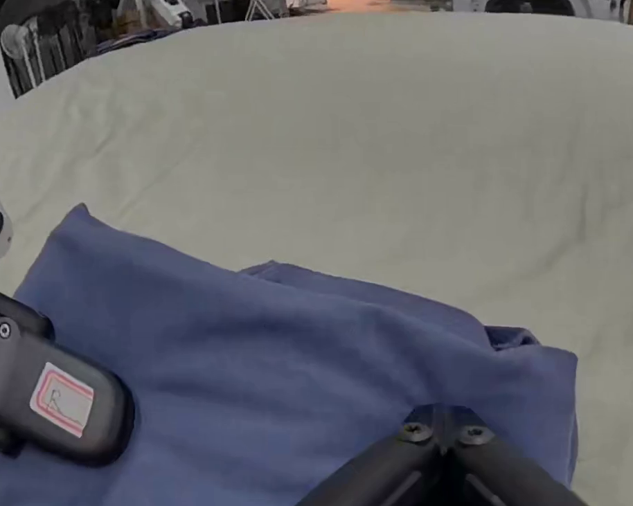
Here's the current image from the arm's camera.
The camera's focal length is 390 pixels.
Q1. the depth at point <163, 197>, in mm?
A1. 291mm

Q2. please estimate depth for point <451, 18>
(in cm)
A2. 70.7cm

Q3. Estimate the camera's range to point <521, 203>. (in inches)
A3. 8.1in

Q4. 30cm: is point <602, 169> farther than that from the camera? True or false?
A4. false

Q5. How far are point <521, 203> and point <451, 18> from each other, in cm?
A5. 70.5cm

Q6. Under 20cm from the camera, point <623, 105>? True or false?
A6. false

